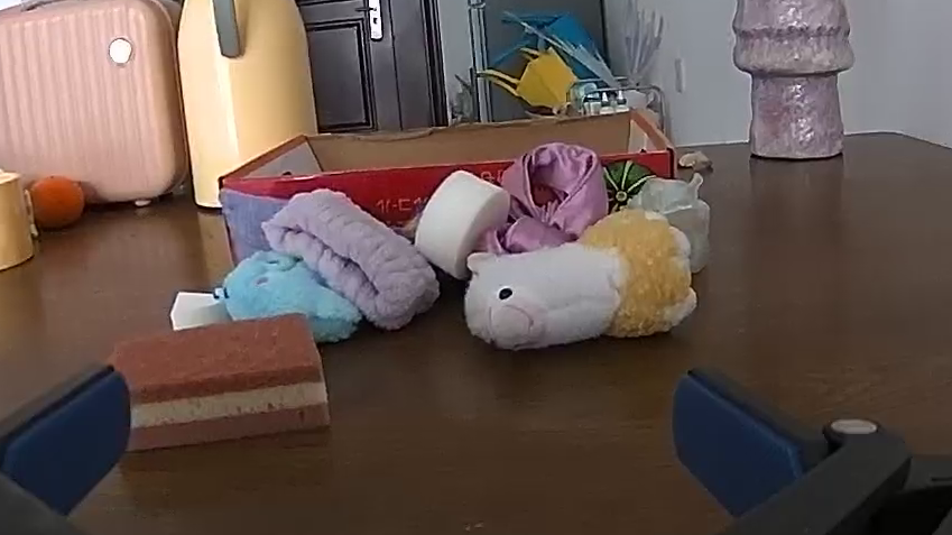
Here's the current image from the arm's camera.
Measured from the camera, the closer of the purple cloth and the blue plush is the blue plush.
Judging from the image, the white foam roll seen at (460, 217) is about 2 inches long.
Looking through the camera, the purple towel roll seen at (353, 254) is about 18 inches away.
